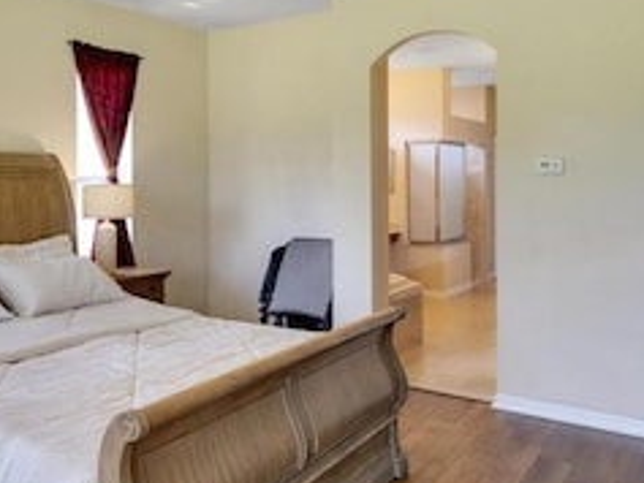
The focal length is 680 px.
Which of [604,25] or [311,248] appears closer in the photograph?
[604,25]

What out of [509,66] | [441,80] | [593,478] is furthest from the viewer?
[441,80]

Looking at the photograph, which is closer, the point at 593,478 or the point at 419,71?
the point at 593,478

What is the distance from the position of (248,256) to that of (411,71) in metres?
3.87

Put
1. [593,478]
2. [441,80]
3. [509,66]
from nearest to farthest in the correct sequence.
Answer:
[593,478] → [509,66] → [441,80]

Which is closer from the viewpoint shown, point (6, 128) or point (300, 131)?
point (6, 128)

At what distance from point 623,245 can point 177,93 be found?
343 centimetres

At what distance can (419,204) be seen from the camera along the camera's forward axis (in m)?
8.79

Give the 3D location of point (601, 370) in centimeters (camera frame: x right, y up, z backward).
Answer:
(147, -70, -457)

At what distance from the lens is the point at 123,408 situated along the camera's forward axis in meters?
2.20

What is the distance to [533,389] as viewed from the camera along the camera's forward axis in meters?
4.73

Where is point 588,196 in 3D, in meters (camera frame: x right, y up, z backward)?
(1.42, 0.29, -4.54)

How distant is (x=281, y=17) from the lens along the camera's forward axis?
5.85 metres

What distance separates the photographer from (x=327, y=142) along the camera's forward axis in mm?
5873

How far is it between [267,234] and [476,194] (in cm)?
481

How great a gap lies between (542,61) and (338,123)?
51.4 inches

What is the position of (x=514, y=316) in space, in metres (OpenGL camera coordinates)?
(1.07, -0.43, -4.74)

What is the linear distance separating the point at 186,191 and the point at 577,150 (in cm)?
304

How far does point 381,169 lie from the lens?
522cm

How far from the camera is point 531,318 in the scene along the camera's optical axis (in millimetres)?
4719

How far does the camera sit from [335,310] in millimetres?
5285

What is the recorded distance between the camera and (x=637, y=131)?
14.5 ft

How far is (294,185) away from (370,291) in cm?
132
